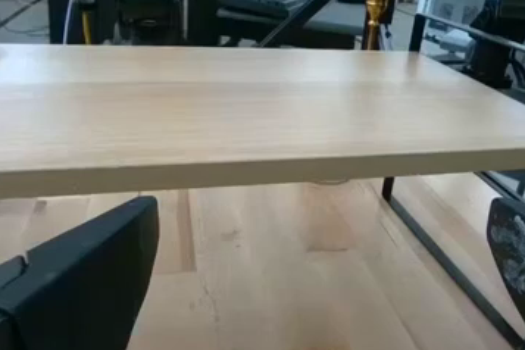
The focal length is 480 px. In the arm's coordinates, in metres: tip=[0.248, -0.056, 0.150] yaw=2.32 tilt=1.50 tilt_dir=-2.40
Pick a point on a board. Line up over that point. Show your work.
Board: pixel (191, 115)
Spot straight below the gripper: (312, 317)
Gap right in the picture ≈ -0.053 m
Gap up in the picture ≈ 0.128 m
Picture right, in the arm's axes = (cos(yaw), sin(yaw)) = (cos(2.32), sin(2.32)) = (-0.681, 0.732)
Picture up, in the arm's axes = (-sin(yaw), cos(yaw)) = (-0.732, -0.681)
Move = gap right * picture right + gap up * picture up = -0.053 * (-0.681, 0.732) + 0.128 * (-0.732, -0.681) = (-0.058, -0.126) m
Goal = tip + move = (0.248, -0.056) + (-0.058, -0.126) = (0.190, -0.182) m
Length of the move = sqrt((-0.058)^2 + (-0.126)^2) = 0.139 m
Lined up to begin with (within 0.02 m)? 0.139 >= 0.02, so no
